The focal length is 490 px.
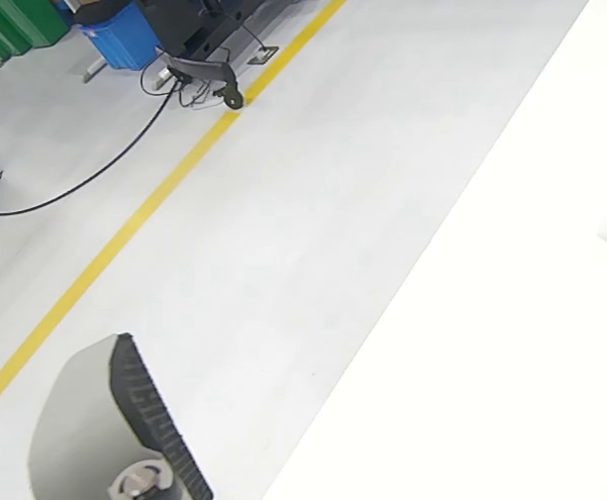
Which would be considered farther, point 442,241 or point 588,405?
point 442,241

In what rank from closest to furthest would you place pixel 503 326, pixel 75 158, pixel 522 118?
pixel 503 326 < pixel 522 118 < pixel 75 158

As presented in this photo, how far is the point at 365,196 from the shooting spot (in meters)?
1.46

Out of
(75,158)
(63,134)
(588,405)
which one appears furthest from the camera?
(63,134)

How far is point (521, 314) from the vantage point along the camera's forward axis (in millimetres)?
331

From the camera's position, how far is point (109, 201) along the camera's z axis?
206.9 centimetres

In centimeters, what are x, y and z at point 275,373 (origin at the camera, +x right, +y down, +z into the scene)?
(-7.1, 28.8, 115.6)

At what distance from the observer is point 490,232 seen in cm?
39.5

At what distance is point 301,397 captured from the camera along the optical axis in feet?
3.54

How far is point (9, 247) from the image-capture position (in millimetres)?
2159

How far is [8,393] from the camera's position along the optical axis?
5.018ft

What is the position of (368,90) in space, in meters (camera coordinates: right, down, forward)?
(0.234, -0.561, 1.846)

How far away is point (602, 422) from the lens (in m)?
0.26

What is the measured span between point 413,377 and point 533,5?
190.2 centimetres

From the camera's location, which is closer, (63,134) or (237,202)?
(237,202)

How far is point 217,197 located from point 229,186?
0.190 feet

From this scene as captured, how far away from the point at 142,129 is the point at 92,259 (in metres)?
0.77

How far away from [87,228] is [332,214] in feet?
3.34

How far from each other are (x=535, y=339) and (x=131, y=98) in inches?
105.33

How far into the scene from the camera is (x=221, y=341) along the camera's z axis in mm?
1306

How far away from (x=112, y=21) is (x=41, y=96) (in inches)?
29.94

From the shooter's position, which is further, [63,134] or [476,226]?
[63,134]

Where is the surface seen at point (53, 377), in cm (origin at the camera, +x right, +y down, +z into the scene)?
(-71.4, 36.5, 149.1)
